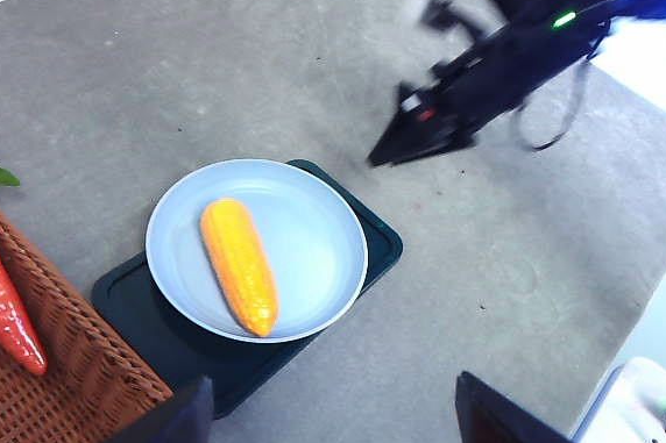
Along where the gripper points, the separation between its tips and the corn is 34.5 cm.
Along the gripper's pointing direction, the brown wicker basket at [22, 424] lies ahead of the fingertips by 21.2 cm.
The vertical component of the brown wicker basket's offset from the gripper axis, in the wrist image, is 17.3 cm down.
